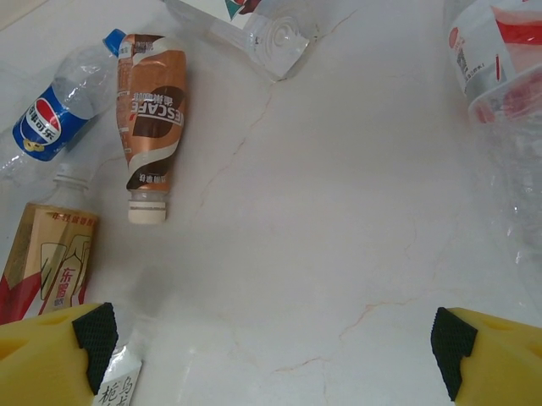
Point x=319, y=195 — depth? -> Maybe 246 millimeters.
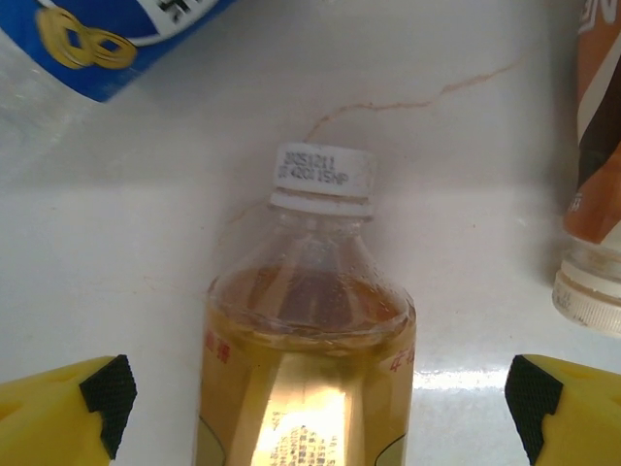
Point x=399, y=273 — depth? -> Maybe 151 millimeters.
